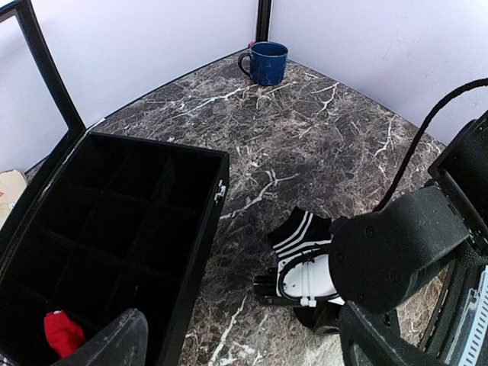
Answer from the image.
Is the black divided box at pixel (107, 235) closer to the left or right edge of the photo? Format: JSON
=> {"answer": "left"}
Should the camera swing left or right to bring the red sock at pixel (65, 335) toward the centre of the view? Format: JSON
=> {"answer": "left"}
